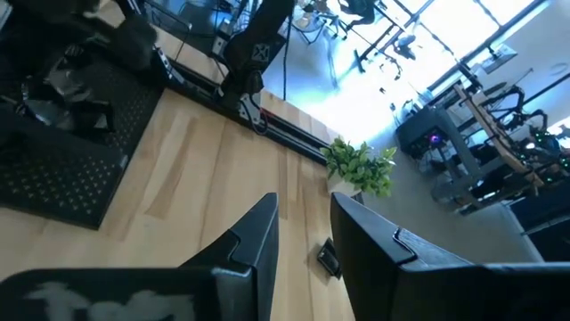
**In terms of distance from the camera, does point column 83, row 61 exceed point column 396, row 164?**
No.

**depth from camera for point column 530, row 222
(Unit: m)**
3.98 m.

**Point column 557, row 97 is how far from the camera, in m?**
3.41 m.

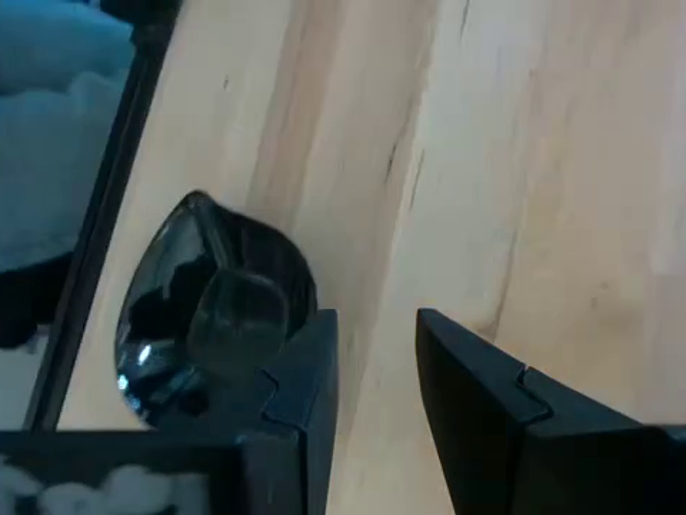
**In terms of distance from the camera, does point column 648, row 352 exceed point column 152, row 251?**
No.

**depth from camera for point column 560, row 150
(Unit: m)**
0.17 m.

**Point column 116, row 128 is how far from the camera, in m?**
0.24 m.

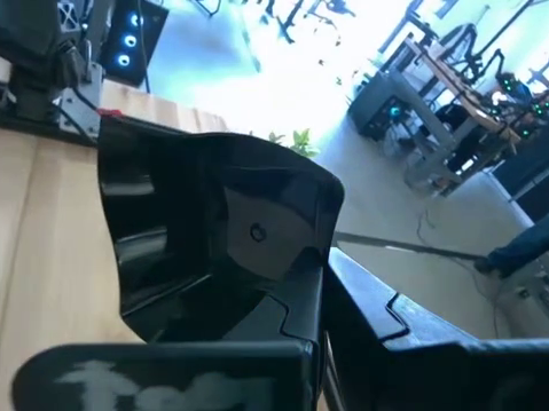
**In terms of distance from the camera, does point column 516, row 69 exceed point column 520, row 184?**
No.

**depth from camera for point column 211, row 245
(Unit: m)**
0.15 m.

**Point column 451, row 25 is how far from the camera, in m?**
3.75 m.

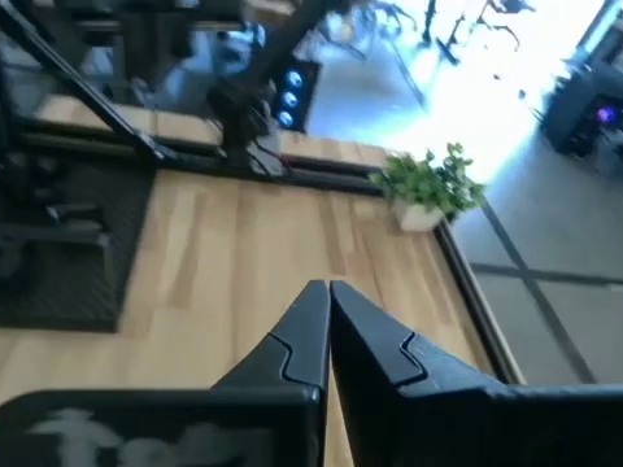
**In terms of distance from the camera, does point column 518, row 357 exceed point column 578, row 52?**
No.

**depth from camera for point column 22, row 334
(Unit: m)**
0.45 m.

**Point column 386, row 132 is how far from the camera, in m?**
2.87 m.

